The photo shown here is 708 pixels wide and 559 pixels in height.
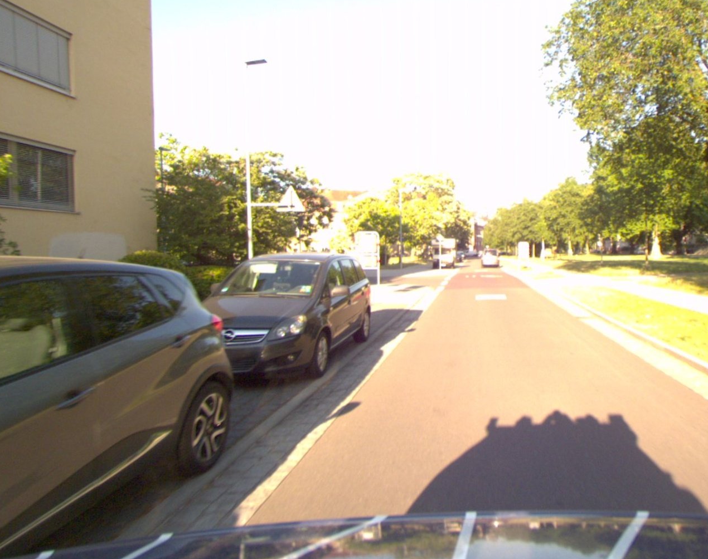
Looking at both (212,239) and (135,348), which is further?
(212,239)

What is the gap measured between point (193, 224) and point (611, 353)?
12342 millimetres

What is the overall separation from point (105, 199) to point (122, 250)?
142 cm

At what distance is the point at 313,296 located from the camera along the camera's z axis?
8353 mm

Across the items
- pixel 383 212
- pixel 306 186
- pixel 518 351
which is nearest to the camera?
pixel 518 351

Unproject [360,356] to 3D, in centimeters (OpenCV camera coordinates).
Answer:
(23, 129, 885)

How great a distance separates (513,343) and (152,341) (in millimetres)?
6776

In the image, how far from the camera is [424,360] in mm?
8049

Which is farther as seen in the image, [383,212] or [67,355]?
[383,212]

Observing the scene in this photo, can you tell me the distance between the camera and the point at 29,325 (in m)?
2.94

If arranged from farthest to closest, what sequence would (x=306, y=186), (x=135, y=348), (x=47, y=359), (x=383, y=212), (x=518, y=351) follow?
(x=383, y=212)
(x=306, y=186)
(x=518, y=351)
(x=135, y=348)
(x=47, y=359)

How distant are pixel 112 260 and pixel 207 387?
1203 centimetres

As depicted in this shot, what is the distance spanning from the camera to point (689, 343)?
7852mm

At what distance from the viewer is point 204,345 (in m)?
4.18

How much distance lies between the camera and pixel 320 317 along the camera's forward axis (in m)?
6.97

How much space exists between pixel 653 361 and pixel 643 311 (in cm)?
539

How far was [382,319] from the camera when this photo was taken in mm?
13453

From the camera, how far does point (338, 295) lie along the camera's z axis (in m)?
8.12

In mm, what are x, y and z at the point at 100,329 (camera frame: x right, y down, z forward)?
(-1417, 286, 3444)

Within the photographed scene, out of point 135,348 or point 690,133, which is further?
point 690,133

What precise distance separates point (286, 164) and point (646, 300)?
32867 mm

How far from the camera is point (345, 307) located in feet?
26.6

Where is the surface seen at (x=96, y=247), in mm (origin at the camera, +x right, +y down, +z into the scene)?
(-6075, -843, 14483)
